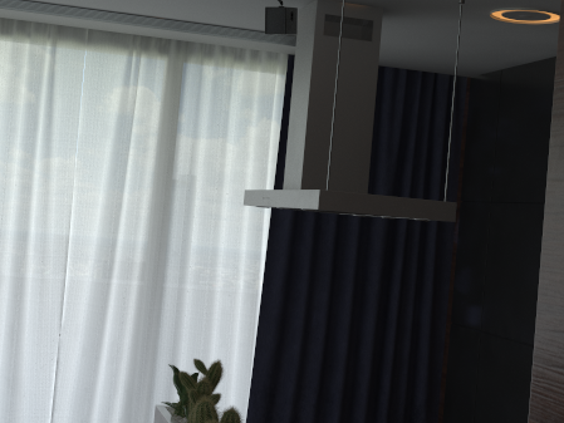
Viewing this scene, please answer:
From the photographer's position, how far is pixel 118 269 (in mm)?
5257

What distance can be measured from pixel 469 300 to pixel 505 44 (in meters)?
1.37

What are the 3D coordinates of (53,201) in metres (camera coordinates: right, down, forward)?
(-1.06, -0.05, 5.16)

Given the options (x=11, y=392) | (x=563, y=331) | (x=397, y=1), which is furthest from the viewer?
(x=11, y=392)

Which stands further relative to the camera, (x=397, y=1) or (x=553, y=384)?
(x=397, y=1)

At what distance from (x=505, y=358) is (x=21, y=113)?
96.7 inches

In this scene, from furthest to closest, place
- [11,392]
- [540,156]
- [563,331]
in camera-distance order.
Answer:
[11,392]
[540,156]
[563,331]

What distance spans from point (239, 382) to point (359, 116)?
6.26 feet

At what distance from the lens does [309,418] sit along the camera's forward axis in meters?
5.39

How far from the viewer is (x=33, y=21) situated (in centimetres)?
509

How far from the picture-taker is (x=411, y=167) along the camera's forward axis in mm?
5478

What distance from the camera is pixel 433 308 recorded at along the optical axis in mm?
5561

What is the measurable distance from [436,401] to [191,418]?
2169 millimetres

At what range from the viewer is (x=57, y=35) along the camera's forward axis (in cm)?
513

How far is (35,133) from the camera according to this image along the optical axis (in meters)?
5.09

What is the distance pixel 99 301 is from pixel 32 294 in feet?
1.03

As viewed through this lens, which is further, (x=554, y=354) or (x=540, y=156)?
(x=540, y=156)

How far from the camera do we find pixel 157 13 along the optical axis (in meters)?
4.50

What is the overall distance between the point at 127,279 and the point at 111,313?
184 mm

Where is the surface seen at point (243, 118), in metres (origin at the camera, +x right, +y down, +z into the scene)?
(-0.19, -0.45, 5.35)

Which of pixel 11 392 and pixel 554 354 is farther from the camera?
pixel 11 392

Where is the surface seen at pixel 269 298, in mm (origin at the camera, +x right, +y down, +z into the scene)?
(-60, 414, 5343)

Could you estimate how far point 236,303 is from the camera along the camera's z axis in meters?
5.38
